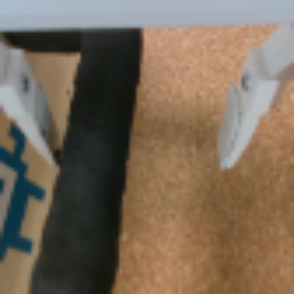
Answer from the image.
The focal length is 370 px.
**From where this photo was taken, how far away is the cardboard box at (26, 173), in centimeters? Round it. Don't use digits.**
twenty-three centimetres

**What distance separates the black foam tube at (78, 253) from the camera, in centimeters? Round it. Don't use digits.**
thirteen centimetres

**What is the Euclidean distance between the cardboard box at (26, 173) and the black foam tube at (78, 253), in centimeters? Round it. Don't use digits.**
eleven centimetres

